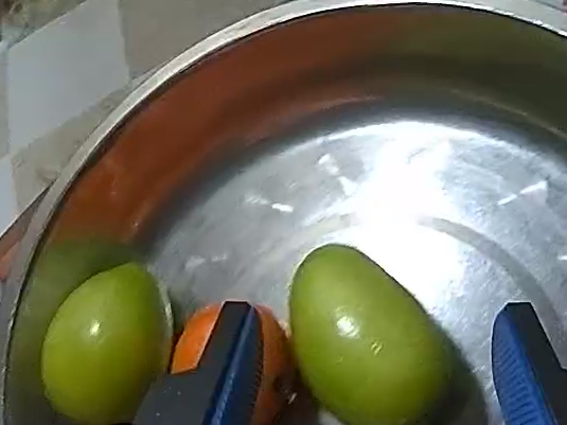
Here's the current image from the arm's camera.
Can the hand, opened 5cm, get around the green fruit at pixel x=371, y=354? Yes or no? yes
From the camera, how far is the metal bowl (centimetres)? about 19.5cm
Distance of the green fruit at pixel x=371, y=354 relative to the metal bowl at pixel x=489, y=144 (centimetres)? about 7.7cm
